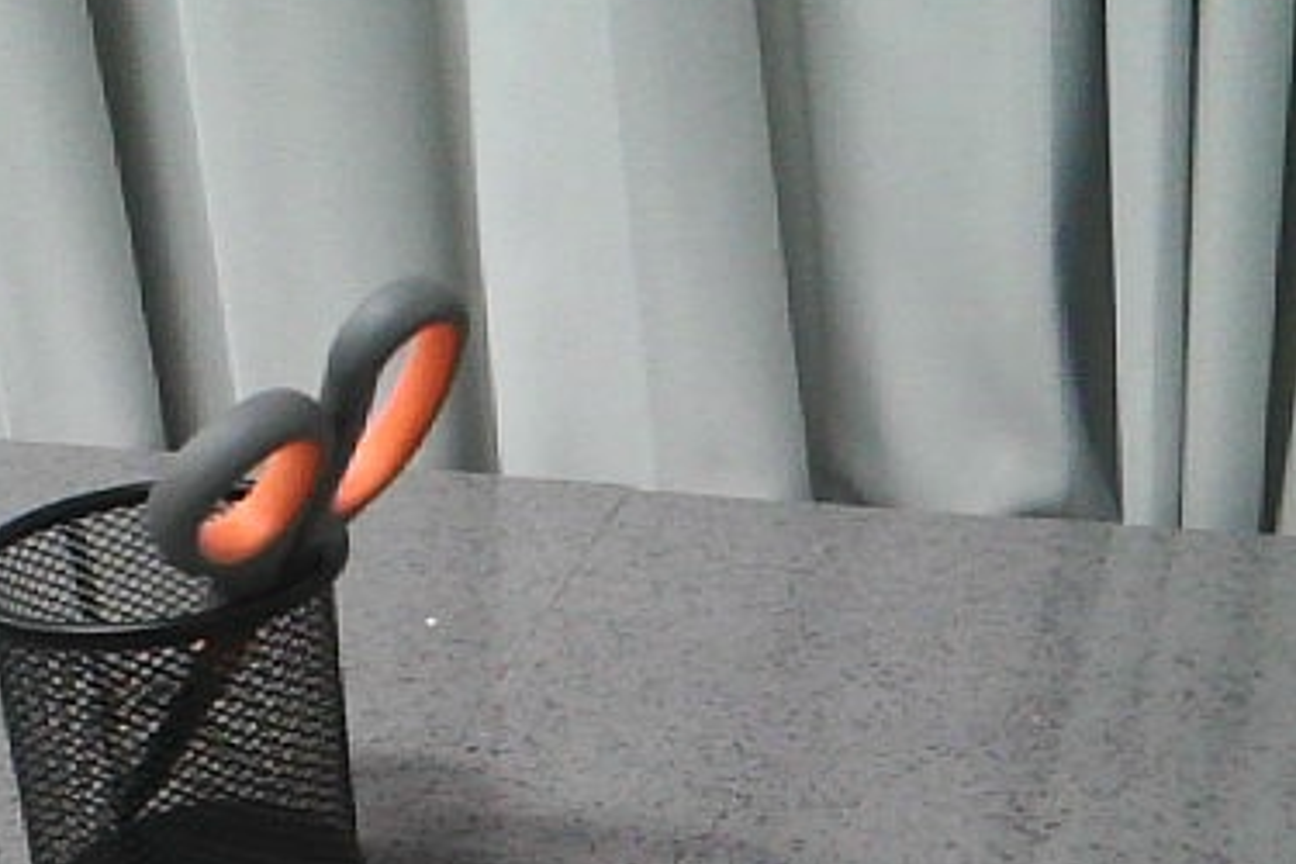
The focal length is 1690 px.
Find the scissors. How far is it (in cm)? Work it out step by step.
Pixel: (319, 454)
Opposite edges: (174, 565), (463, 308)
Size in pixels = √((463 − 174)² + (565 − 308)²) = 387 px
Physical size ≈ 7.4 cm
Depth = focal length × physical size / size in pixels = 1690 × 7.4 / 387 = 32.3 cm
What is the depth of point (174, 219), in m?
0.719
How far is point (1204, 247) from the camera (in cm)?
59.1
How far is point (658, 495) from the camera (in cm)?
66.3
